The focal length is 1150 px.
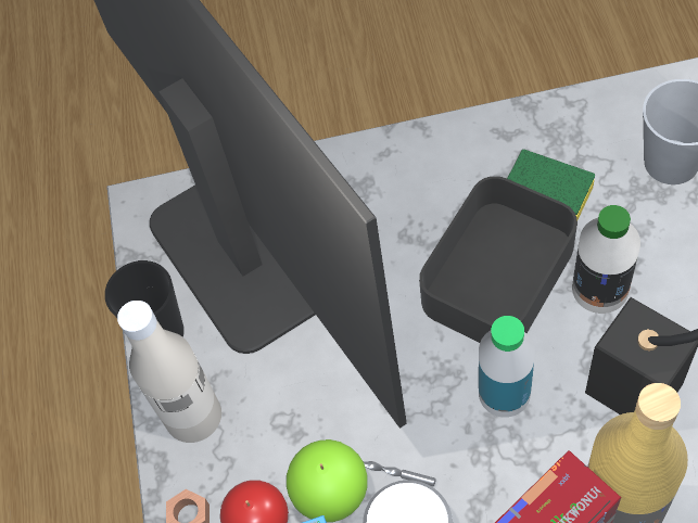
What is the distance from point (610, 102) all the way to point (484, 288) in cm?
28.5

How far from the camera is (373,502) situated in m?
1.087

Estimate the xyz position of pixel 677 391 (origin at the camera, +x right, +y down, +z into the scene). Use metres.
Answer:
(0.328, 0.129, 1.139)

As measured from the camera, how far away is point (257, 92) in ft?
2.665

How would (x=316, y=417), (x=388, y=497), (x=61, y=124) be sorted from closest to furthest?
(x=388, y=497) < (x=316, y=417) < (x=61, y=124)

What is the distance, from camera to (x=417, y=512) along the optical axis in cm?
107.8

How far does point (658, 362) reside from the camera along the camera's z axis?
1042 millimetres

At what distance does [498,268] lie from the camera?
1.232 meters

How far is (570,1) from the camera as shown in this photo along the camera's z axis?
8.588 ft

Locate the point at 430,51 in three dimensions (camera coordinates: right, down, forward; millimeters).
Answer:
(183, -473, 2587)

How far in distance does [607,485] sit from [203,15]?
47.2 cm

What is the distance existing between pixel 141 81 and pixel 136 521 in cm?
102.7

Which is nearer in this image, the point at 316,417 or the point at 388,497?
the point at 388,497

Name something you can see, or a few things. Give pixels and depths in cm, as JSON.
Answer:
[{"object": "bin", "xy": [497, 257], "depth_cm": 123.9}, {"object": "bottle", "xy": [606, 260], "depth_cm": 110.9}]

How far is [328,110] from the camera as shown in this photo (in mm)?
2534

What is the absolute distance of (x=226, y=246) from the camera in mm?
1234

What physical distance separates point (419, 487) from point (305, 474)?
0.363 feet
